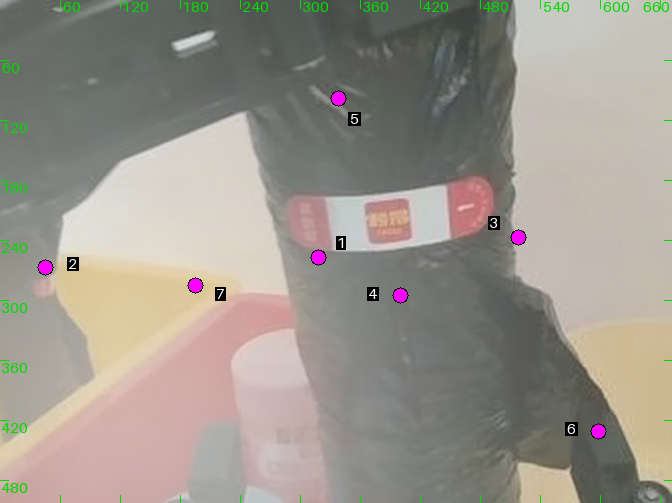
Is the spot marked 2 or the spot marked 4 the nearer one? The spot marked 4
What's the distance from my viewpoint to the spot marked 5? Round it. About 12 cm
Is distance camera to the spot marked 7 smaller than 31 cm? No
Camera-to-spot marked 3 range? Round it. About 44 cm
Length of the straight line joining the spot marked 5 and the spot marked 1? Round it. About 3 cm
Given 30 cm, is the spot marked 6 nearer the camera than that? Yes
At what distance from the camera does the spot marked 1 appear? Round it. About 14 cm
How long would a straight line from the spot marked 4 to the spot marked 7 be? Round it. About 33 cm
